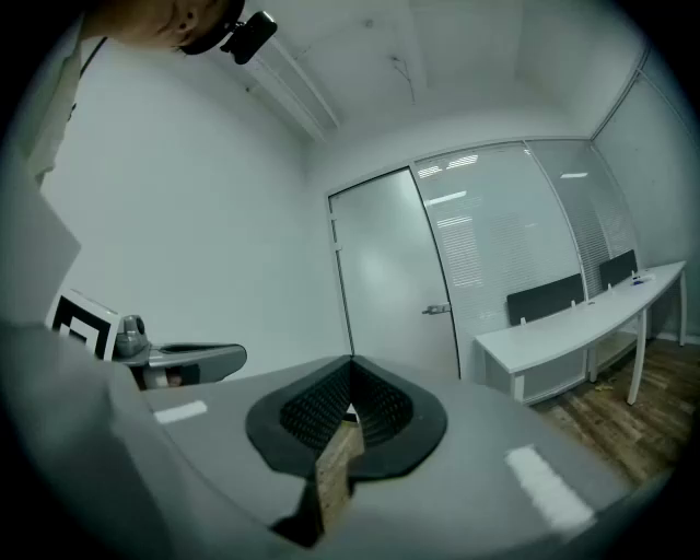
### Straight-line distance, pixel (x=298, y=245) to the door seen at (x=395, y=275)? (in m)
About 0.89 m

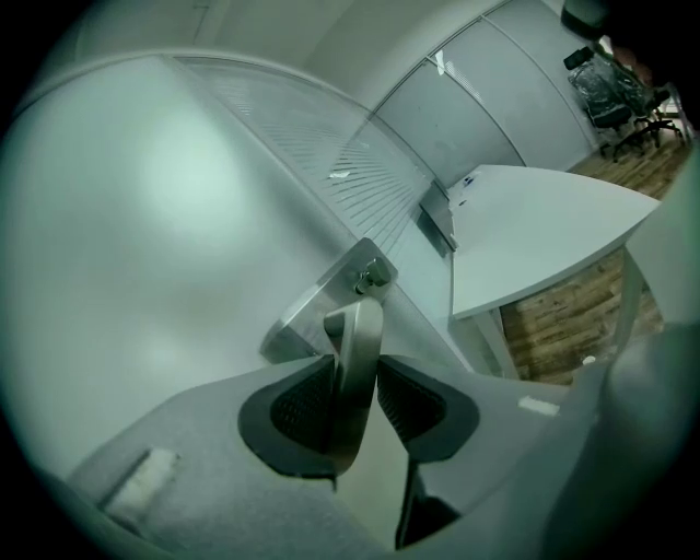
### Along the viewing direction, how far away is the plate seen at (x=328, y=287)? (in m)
About 0.14 m

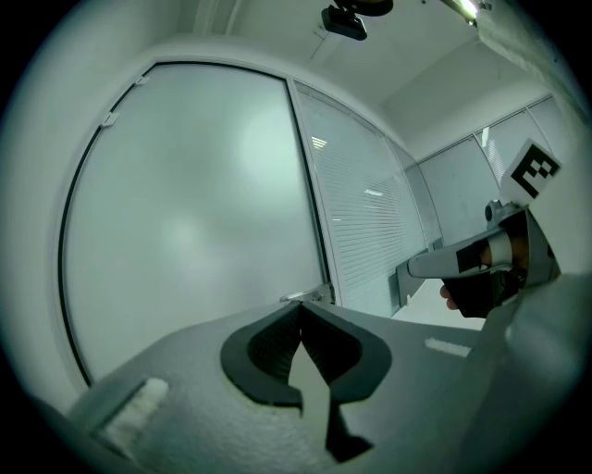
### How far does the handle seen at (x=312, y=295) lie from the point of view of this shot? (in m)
About 0.42 m

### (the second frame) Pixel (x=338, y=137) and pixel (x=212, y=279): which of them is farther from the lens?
Pixel (x=338, y=137)

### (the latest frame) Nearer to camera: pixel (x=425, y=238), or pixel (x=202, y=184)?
Pixel (x=202, y=184)

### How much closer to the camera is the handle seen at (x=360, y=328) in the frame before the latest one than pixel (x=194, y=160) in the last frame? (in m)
0.24 m

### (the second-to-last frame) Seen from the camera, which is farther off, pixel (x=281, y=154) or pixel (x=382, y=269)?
Pixel (x=281, y=154)

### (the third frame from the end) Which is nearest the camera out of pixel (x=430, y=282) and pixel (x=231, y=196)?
Pixel (x=231, y=196)

